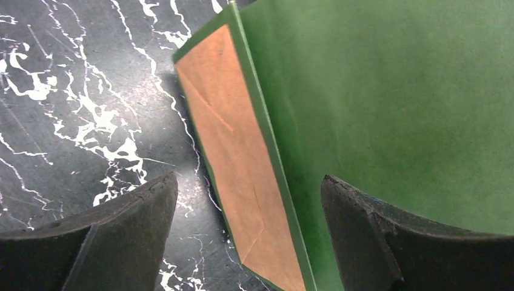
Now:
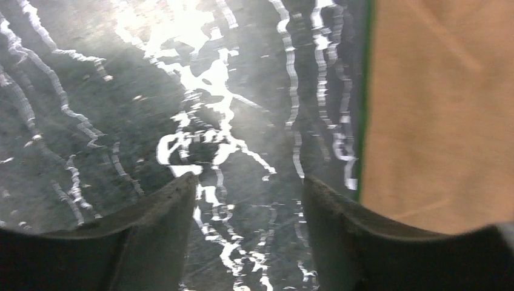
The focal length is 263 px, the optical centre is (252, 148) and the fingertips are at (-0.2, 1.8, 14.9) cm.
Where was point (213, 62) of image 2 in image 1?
[123, 140]
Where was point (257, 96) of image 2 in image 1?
[162, 156]
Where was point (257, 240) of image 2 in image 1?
[192, 267]
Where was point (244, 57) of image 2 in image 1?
[146, 133]
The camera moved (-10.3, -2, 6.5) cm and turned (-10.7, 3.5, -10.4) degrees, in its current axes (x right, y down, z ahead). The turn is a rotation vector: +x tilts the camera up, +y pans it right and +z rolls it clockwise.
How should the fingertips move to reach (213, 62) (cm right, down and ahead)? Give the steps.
In image 1: (123, 140)
Lens distortion: small
Corrected for the turn = (123, 140) rotated by (10.7, -3.5, 10.4) degrees = (106, 63)
Parallax in x = 106 - 213 = -107 px
Pixels from centre = 106 - 252 = -146 px
Depth = (focal length × move right - pixels from centre × move ahead) / parallax = (263 × (-10.3) - (-146) × 6.5) / (-107) = (-2708.9 - (-949)) / (-107) = -1759.9 / (-107) = 16.4 cm
Right of the camera = (x - centre x) × depth / focal length = (213 - 252) × 16.4 / 263 = -2.4 cm
Down from the camera = (y - centre y) × depth / focal length = (62 - 148) × 16.4 / 263 = -5.4 cm
From the fingertips = (right, down, depth) - fingertips = (-2.4, -5.4, 16.4) - (-0.2, 1.8, 14.9) = (-2.2, -7.2, 1.5) cm
Between the fingers? no
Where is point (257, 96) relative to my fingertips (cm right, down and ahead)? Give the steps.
In image 1: (162, 156)
Lens distortion: small
Corrected for the turn = (162, 156) rotated by (10.7, -3.5, 10.4) degrees = (146, 88)
Parallax in x = 146 - 257 = -111 px
Pixels from centre = 146 - 252 = -106 px
Depth = (focal length × move right - pixels from centre × move ahead) / parallax = (263 × (-10.3) - (-106) × 6.5) / (-111) = (-2708.9 - (-689)) / (-111) = -2019.9 / (-111) = 18.2 cm
Right of the camera = (x - centre x) × depth / focal length = (257 - 252) × 18.2 / 263 = 0.3 cm
Down from the camera = (y - centre y) × depth / focal length = (96 - 148) × 18.2 / 263 = -3.6 cm
From the fingertips = (right, down, depth) - fingertips = (0.3, -3.6, 18.2) - (-0.2, 1.8, 14.9) = (0.5, -5.4, 3.3) cm
Between the fingers? no
